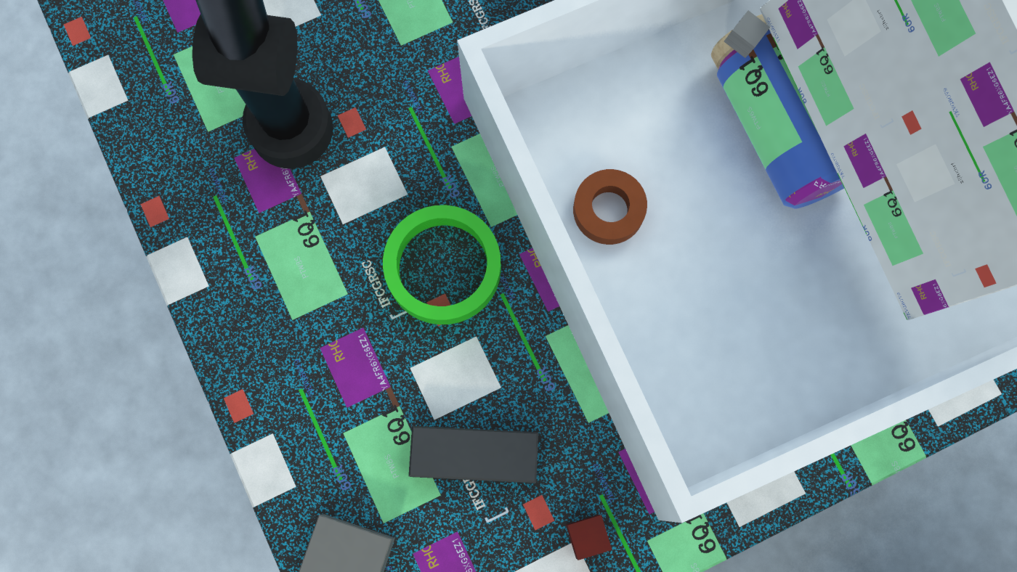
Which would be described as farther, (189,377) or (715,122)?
(189,377)

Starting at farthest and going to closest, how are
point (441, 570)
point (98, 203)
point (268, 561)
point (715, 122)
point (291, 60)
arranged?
point (98, 203)
point (268, 561)
point (715, 122)
point (441, 570)
point (291, 60)

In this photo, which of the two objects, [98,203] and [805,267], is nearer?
[805,267]

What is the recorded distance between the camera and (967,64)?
692 millimetres

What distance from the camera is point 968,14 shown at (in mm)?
680

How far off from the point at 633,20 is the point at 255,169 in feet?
1.15

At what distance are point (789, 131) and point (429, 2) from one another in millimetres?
342

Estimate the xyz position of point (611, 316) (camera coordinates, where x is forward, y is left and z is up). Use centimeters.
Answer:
(88.5, -8.7, -2.6)

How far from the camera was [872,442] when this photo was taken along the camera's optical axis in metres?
0.87

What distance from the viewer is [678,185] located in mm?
909

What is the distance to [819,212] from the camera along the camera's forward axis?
904mm

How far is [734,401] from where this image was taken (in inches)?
34.27

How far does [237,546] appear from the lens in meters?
1.49

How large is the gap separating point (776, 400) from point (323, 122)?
448mm

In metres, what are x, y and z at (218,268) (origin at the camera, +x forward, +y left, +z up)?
(0.897, 0.249, 0.015)

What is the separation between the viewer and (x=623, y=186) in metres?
0.89

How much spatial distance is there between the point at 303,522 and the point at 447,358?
17.8 centimetres

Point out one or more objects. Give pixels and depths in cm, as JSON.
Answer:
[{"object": "block", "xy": [473, 454], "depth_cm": 84.2}]
